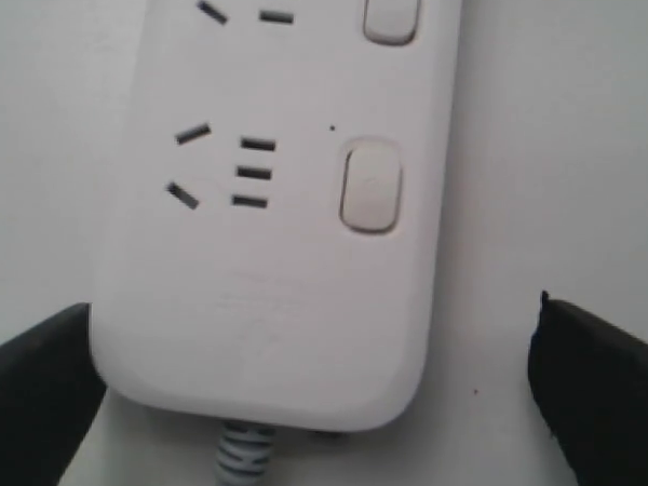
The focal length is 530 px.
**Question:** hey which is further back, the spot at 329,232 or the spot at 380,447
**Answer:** spot at 380,447

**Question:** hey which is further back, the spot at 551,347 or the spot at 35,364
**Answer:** spot at 551,347

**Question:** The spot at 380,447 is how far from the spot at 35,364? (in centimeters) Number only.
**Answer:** 8.5

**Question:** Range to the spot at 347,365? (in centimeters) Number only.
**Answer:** 10.2

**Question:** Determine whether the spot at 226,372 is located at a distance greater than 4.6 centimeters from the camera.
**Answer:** yes

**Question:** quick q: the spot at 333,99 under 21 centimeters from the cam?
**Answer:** yes

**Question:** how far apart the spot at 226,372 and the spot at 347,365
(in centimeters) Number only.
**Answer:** 2.3

